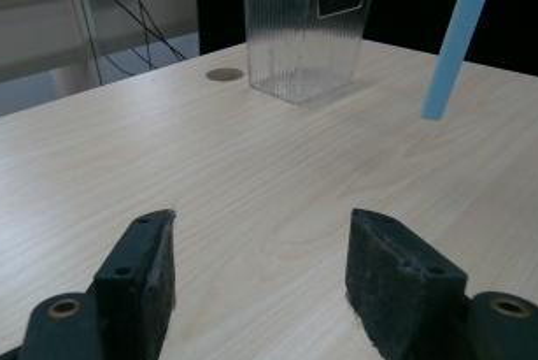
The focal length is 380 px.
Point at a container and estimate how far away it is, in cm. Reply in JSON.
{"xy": [304, 32], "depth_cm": 35.8}
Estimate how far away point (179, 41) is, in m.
2.12
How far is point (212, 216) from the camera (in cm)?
27.1
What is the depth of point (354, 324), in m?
0.20
